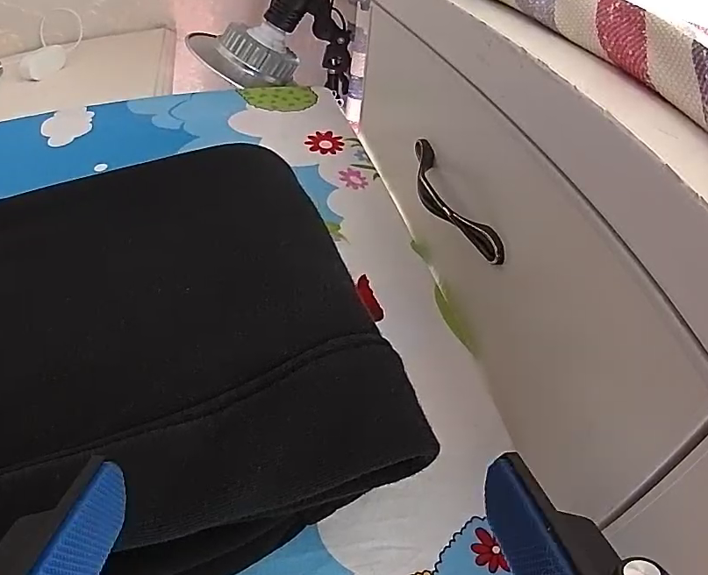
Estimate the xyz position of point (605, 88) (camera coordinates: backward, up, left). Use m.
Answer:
(-0.205, 0.086, -0.110)

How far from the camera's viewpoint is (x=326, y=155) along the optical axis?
451mm

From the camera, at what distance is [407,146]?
38.2 cm

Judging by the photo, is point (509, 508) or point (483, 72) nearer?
point (509, 508)

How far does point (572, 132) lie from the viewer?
0.684 feet

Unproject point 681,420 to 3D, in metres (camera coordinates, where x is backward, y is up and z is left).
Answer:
(-0.164, -0.045, -0.119)

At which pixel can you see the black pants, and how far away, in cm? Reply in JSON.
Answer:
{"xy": [95, 337], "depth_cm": 21.1}

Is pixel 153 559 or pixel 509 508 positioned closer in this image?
pixel 509 508

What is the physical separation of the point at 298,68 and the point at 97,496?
27.07 inches

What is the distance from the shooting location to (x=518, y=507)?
0.10 meters

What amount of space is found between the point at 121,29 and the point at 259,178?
0.73 meters

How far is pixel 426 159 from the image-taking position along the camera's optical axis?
1.121 feet

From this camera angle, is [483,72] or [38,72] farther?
[38,72]

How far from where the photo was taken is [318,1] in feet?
1.97

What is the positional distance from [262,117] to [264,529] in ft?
1.29

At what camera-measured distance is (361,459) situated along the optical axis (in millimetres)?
177

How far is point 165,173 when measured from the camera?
0.938 feet

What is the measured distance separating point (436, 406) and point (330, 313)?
10.4cm
